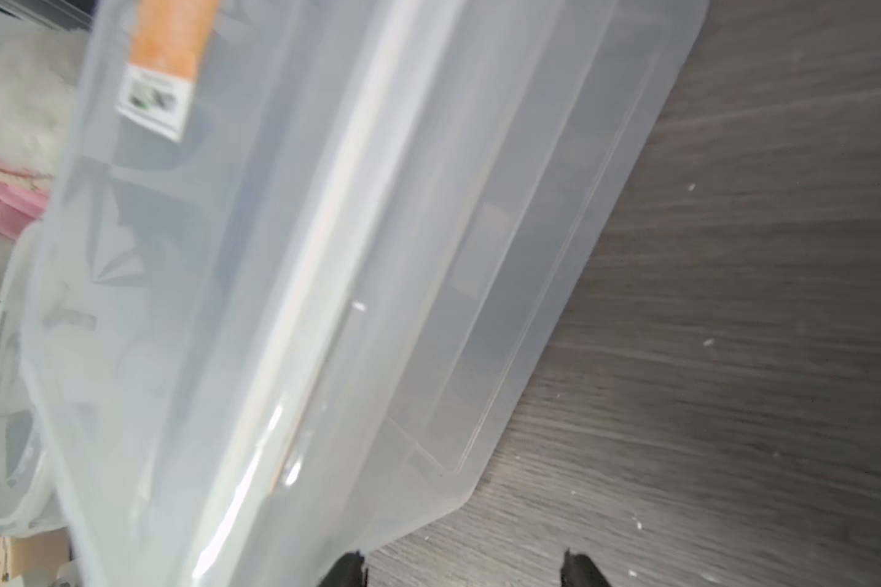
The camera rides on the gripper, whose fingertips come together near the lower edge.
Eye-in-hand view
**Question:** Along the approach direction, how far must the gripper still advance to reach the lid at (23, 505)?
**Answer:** 8.0 cm.

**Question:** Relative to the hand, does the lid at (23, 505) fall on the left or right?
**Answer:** Left.

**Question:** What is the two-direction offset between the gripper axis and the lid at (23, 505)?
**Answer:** 22.0 cm left, 6.8 cm down.

